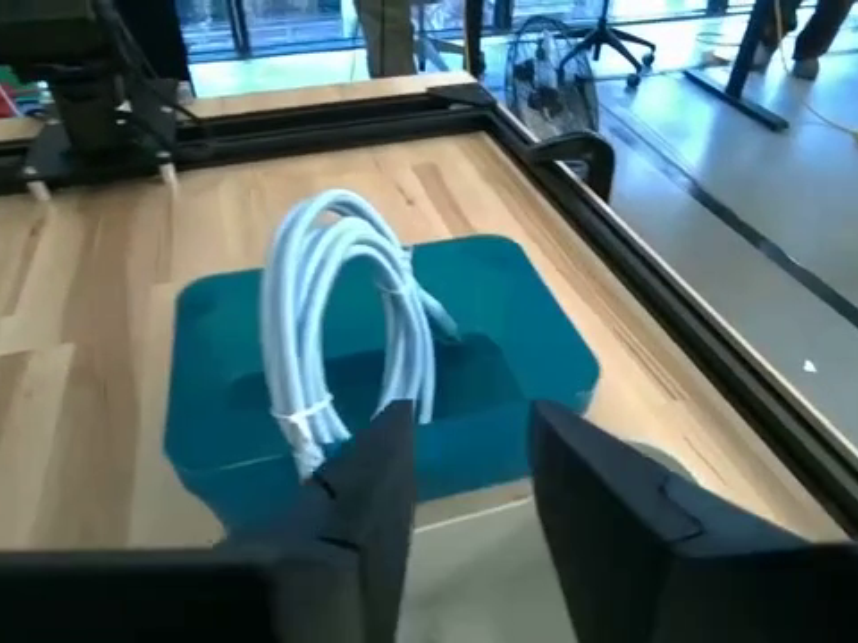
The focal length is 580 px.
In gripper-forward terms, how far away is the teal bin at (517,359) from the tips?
Roughly 21.0 centimeters.
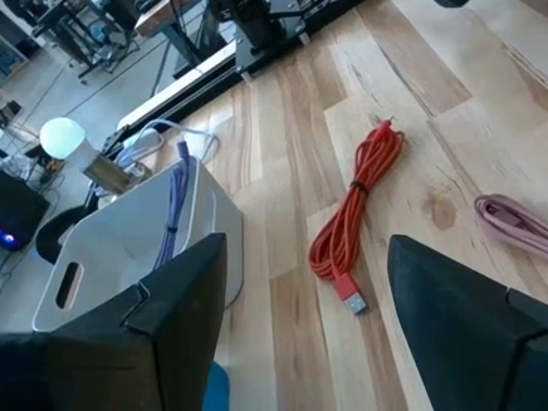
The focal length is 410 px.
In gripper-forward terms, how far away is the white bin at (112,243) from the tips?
Roughly 32.9 centimeters.
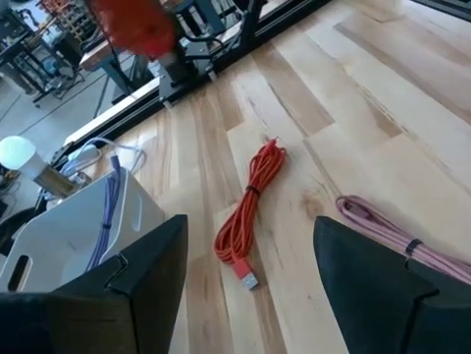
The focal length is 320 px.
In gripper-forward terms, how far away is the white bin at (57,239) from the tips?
Roughly 30.2 centimeters.
